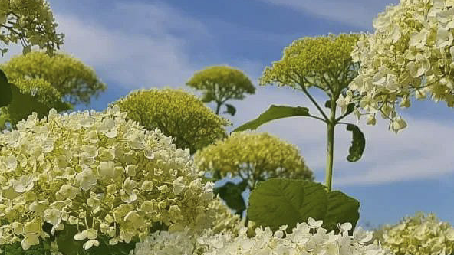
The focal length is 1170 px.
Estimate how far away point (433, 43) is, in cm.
74.0
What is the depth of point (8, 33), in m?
0.930
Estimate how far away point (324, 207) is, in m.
0.839
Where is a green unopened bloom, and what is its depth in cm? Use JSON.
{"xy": [175, 116], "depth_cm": 128.6}
